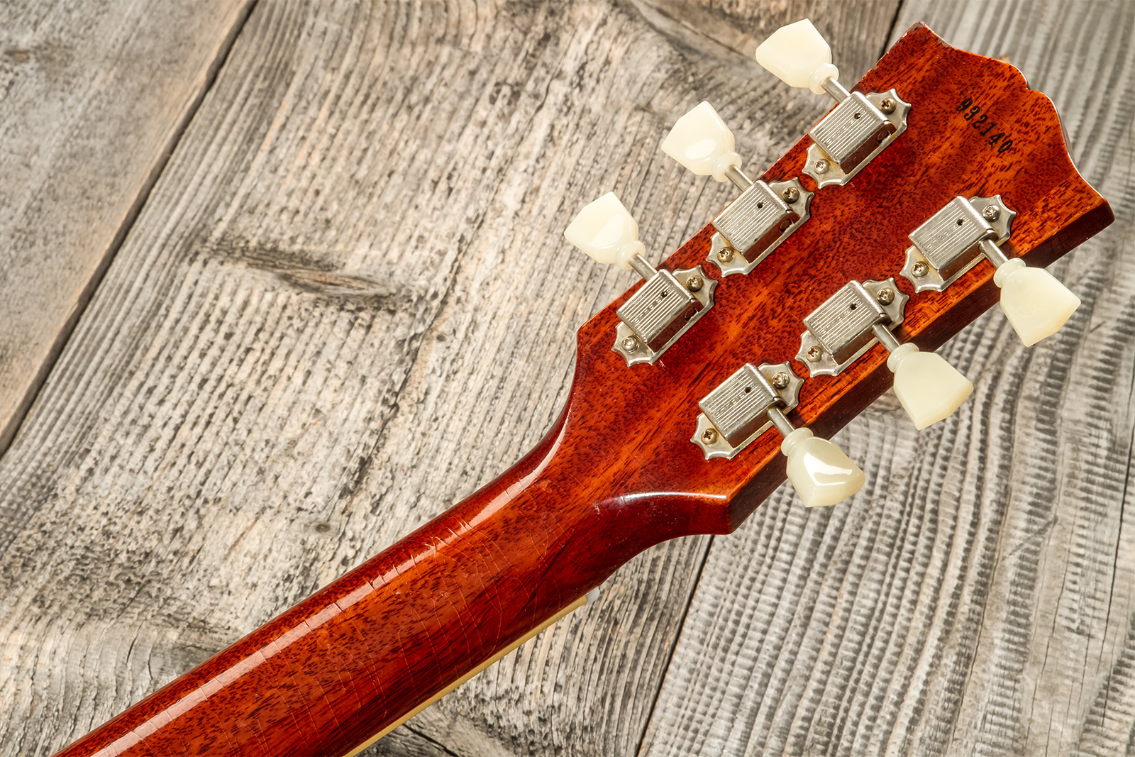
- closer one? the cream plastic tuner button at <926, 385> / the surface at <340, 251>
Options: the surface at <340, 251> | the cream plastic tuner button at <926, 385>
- the cream plastic tuner button at <926, 385>
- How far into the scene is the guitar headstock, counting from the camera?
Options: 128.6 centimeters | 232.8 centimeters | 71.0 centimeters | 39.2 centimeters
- 39.2 centimeters
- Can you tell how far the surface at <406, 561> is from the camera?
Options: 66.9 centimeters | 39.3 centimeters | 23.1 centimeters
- 39.3 centimeters
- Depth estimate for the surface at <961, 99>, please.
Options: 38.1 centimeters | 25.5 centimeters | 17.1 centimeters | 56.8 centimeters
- 38.1 centimeters
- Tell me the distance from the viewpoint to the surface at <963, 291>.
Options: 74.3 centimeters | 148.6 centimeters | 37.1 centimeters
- 37.1 centimeters
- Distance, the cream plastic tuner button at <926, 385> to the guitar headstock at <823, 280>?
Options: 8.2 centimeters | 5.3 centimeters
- 5.3 centimeters
